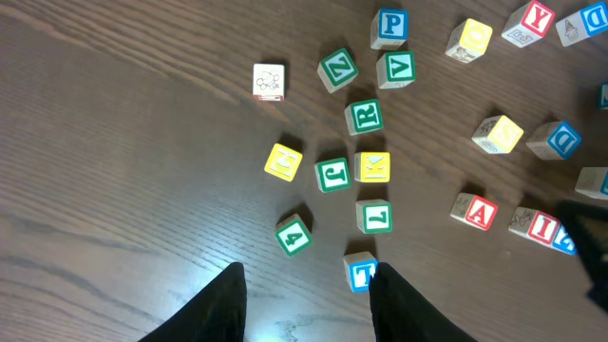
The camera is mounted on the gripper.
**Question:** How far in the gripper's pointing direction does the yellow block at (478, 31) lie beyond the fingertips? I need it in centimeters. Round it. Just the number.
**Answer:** 28

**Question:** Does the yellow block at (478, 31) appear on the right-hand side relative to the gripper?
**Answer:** Yes

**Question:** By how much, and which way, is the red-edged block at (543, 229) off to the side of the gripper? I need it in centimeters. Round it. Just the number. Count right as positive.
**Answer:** 25

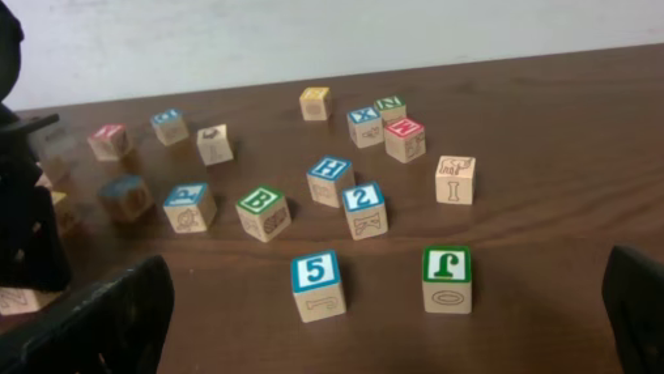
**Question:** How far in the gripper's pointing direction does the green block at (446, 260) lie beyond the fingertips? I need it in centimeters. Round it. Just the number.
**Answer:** 14

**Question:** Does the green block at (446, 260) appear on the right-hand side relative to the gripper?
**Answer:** Yes

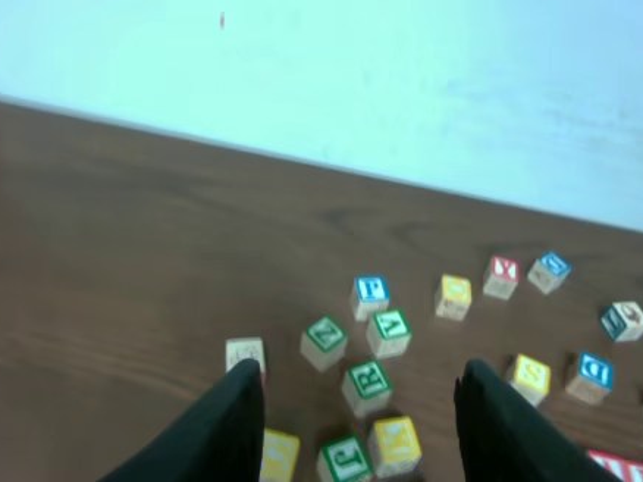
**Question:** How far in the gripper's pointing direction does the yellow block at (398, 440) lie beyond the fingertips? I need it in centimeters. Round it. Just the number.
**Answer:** 18

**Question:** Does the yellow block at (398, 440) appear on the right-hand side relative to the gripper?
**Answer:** Yes

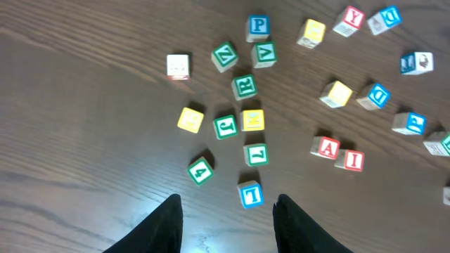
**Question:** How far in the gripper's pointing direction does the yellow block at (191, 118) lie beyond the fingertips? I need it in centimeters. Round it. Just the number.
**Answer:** 23

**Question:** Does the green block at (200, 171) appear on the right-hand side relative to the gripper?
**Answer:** No

